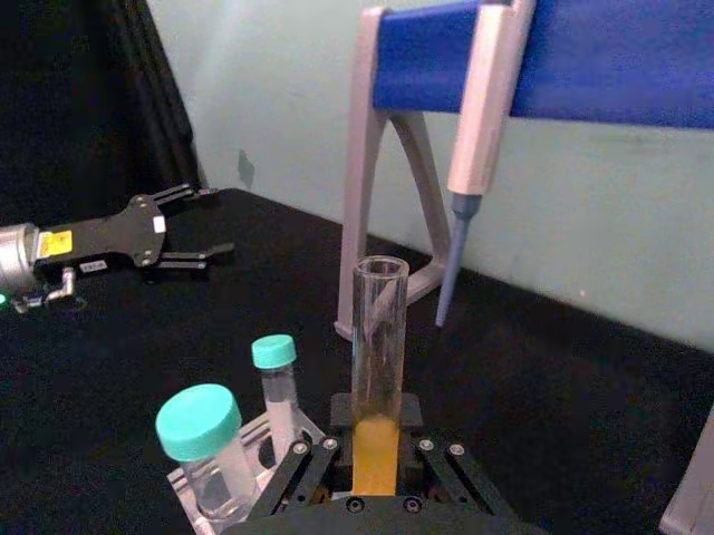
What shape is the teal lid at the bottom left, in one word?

Round

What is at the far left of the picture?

A robotic arm's gripper

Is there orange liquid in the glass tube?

Yes, there is orange liquid at the bottom of the tube.

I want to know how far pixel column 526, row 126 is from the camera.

38.9 cm

